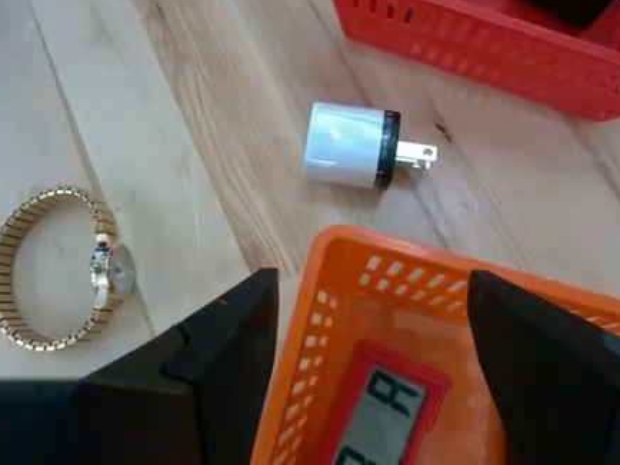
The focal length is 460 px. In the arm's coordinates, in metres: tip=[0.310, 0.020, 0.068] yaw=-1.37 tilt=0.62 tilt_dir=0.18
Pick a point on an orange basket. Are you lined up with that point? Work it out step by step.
Orange basket: at (437, 316)
Spot straight below the gripper: (353, 306)
Error right in the picture ≈ 0.034 m
Error up in the picture ≈ -0.004 m
Picture right, in the arm's axes = (cos(yaw), sin(yaw)) = (cos(-1.37), sin(-1.37)) = (0.199, -0.980)
Picture up, in the arm's axes = (-sin(yaw), cos(yaw)) = (0.980, 0.199)
Move = error right × picture right + error up × picture up = 0.034 × (0.199, -0.980) + (-0.004) × (0.980, 0.199) = (0.003, -0.034) m
Target = tip + move = (0.310, 0.020) + (0.003, -0.034) = (0.313, -0.014) m
Distance to move = √(0.003² + (-0.034)²) = 0.034 m
Lined up (within 0.02 m)? 0.034 ≥ 0.02, so no
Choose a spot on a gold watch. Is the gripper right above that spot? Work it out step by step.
Gold watch: at (52, 265)
Spot straight below the gripper: (353, 306)
Error right in the picture ≈ -0.123 m
Error up in the picture ≈ 0.016 m
Picture right, in the arm's axes = (cos(yaw), sin(yaw)) = (cos(-1.37), sin(-1.37)) = (0.199, -0.980)
Picture up, in the arm's axes = (-sin(yaw), cos(yaw)) = (0.980, 0.199)
Move = error right × picture right + error up × picture up = -0.123 × (0.199, -0.980) + 0.016 × (0.980, 0.199) = (-0.009, 0.124) m
Target = tip + move = (0.310, 0.020) + (-0.009, 0.124) = (0.301, 0.144) m
Distance to move = √((-0.009)² + 0.124²) = 0.124 m
Lined up (within 0.02 m)? 0.124 ≥ 0.02, so no
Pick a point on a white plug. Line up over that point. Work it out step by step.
White plug: at (352, 143)
Spot straight below the gripper: (353, 306)
Error right in the picture ≈ -0.002 m
Error up in the picture ≈ 0.057 m
Picture right, in the arm's axes = (cos(yaw), sin(yaw)) = (cos(-1.37), sin(-1.37)) = (0.199, -0.980)
Picture up, in the arm's axes = (-sin(yaw), cos(yaw)) = (0.980, 0.199)
Move = error right × picture right + error up × picture up = -0.002 × (0.199, -0.980) + 0.057 × (0.980, 0.199) = (0.055, 0.013) m
Target = tip + move = (0.310, 0.020) + (0.055, 0.013) = (0.365, 0.033) m
Distance to move = √(0.055² + 0.013²) = 0.057 m
Already lined up (within 0.02 m)? 0.057 ≥ 0.02, so no
